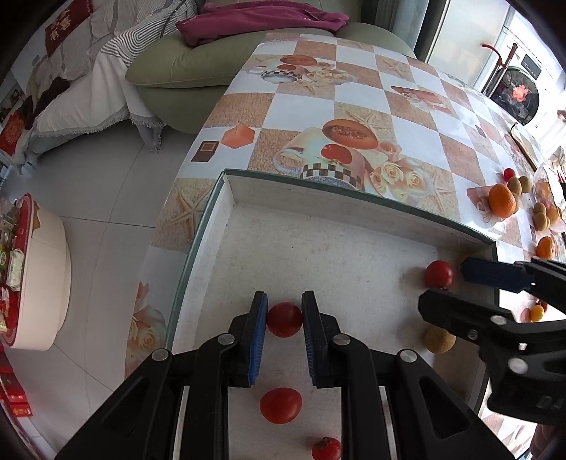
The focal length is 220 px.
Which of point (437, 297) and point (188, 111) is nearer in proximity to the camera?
point (437, 297)

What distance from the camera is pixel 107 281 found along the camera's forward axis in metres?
0.684

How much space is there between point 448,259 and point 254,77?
288 millimetres

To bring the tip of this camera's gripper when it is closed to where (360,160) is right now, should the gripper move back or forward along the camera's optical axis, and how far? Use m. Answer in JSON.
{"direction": "forward", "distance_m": 0.039}

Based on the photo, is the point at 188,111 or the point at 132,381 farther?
the point at 188,111

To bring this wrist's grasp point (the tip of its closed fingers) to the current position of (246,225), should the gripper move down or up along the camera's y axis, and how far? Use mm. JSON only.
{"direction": "up", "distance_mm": 46}

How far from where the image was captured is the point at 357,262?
5.44 inches

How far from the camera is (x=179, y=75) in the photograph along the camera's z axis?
0.472 m

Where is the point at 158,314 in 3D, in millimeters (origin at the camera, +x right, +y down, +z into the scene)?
(-90, 51, 129)

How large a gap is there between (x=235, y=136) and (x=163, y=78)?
2.052 ft

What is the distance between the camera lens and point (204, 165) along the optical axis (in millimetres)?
168

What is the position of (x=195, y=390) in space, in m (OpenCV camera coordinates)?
(-0.027, 0.045, 0.050)

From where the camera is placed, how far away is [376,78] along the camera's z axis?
0.222 meters

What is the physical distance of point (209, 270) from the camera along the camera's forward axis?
0.134m

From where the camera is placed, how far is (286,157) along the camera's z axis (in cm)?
16.9

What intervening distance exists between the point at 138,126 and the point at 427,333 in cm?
116.4

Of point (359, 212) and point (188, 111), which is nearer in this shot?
point (359, 212)

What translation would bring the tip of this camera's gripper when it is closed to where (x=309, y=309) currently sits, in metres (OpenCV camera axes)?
(0.012, -0.002, -0.029)

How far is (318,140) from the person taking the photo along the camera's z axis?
0.176m

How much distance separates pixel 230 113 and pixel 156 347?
21.9cm

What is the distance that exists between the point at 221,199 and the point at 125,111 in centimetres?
107.6

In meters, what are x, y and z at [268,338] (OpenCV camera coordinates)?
(-0.010, 0.058, 0.122)

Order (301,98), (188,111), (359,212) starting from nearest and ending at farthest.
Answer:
(359,212) < (301,98) < (188,111)

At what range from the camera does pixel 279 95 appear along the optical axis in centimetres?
20.0

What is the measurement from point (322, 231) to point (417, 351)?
0.360 ft

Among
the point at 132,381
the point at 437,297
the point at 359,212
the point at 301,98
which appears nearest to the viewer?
the point at 132,381

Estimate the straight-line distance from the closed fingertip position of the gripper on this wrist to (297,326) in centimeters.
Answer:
2.2
